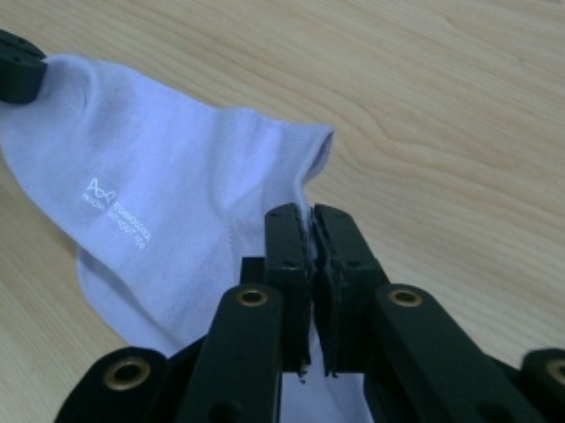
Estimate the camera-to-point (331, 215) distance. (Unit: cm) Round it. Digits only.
10
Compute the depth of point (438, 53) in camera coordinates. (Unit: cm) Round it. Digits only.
25
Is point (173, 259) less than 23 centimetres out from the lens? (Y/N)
Y
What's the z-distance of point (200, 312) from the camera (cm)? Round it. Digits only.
12
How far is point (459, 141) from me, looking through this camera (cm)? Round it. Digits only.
22
